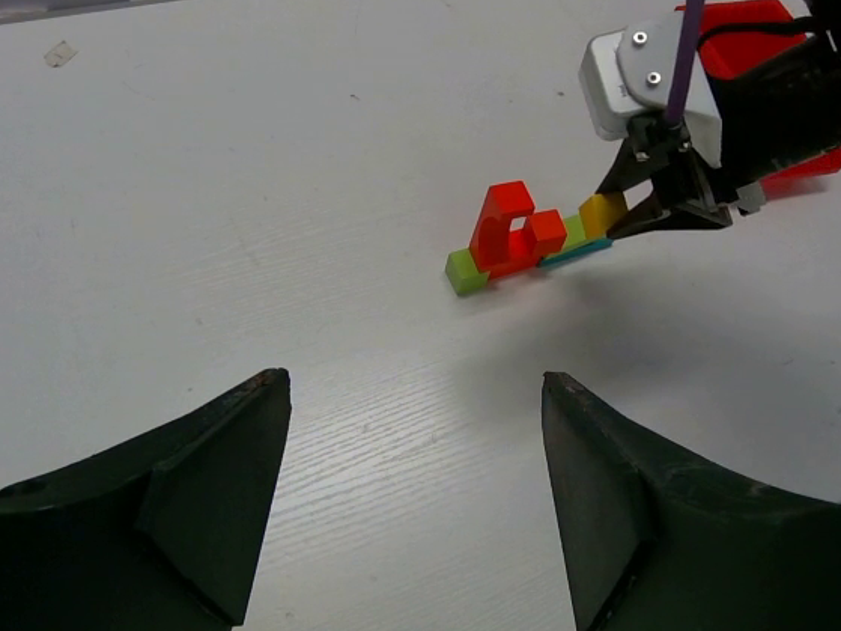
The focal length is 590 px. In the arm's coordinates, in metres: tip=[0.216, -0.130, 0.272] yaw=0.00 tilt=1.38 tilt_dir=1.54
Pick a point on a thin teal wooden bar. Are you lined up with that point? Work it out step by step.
Thin teal wooden bar: pixel (581, 252)
Spot straight below the gripper: (359, 536)
Offset right in the image ≈ 0.170 m
Offset up in the image ≈ 0.230 m
Image right, in the arm's axes = (cos(yaw), sin(yaw)) = (cos(0.00), sin(0.00)) = (1.000, 0.000)
Image up, in the arm's axes = (-sin(yaw), cos(yaw)) = (0.000, 1.000)
Move = offset right × image right + offset up × image up = 0.170 × (1.000, 0.000) + 0.230 × (0.000, 1.000) = (0.170, 0.230) m
Target = tip + move = (0.216, -0.130) + (0.170, 0.230) = (0.386, 0.100) m
Distance to move = √(0.170² + 0.230²) = 0.286 m
Lined up (within 0.02 m)? 0.286 ≥ 0.02, so no
